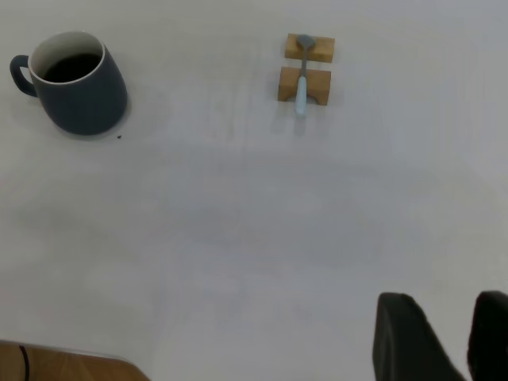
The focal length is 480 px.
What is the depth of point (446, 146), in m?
0.555
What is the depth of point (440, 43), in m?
0.634
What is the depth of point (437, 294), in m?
0.469
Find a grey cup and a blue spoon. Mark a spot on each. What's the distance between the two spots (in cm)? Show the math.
Grey cup: at (76, 83), depth ≈ 48.7 cm
Blue spoon: at (302, 77), depth ≈ 56.3 cm
Gap across the image ≈ 23.5 cm
Depth gap = 56.3 - 48.7 = 7.6 cm
Total distance = sqrt(gap across the image^2 + depth gap^2) = sqrt(23.5^2 + 7.6^2) = 24.7 cm
